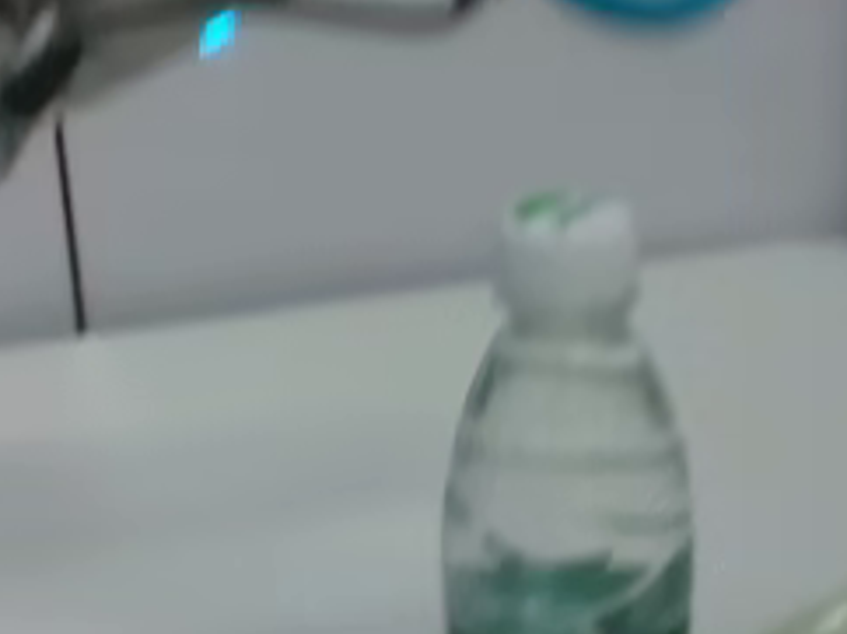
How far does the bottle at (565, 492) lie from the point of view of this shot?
The bottle at (565, 492) lies at roughly 474 mm from the camera.
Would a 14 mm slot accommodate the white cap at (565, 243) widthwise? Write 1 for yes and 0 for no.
0
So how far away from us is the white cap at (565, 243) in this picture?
The distance between the lens and the white cap at (565, 243) is 456 mm.
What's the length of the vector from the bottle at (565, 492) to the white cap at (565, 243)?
Measured point to point, the bottle at (565, 492) and the white cap at (565, 243) are 57 mm apart.
